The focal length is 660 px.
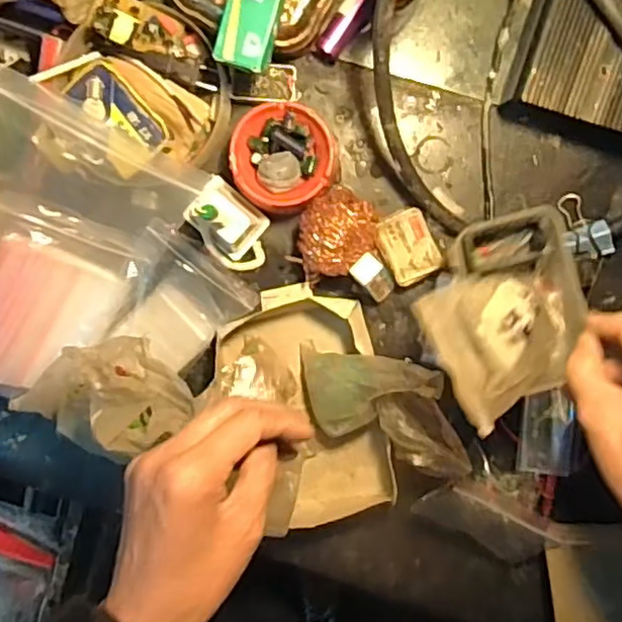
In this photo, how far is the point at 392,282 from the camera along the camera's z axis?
533mm

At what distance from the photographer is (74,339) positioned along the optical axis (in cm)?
53.4

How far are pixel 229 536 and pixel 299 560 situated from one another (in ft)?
0.87

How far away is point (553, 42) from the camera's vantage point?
0.46 meters

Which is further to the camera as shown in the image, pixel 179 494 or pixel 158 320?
pixel 158 320

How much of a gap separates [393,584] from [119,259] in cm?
37.0

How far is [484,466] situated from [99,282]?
1.124 ft

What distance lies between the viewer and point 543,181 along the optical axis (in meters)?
0.54

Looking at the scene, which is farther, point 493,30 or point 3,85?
point 493,30

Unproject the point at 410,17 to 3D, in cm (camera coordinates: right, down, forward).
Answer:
(7.9, -23.2, 51.2)

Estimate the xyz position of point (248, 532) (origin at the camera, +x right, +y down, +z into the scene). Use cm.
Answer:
(-3.3, 11.8, 36.2)

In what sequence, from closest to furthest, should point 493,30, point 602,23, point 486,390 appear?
1. point 486,390
2. point 602,23
3. point 493,30

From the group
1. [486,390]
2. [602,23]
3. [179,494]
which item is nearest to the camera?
[179,494]

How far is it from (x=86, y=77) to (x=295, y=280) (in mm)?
223

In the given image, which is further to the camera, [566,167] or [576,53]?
[566,167]

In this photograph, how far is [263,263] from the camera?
0.55 metres

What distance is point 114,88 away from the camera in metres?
0.49

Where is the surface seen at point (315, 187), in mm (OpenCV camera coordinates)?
(3, -95, 507)

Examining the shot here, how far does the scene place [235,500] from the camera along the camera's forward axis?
0.37 m

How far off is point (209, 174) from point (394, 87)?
0.17 metres

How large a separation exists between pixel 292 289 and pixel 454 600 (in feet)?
1.04

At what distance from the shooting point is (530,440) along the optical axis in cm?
55.8

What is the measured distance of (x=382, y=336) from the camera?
560 mm
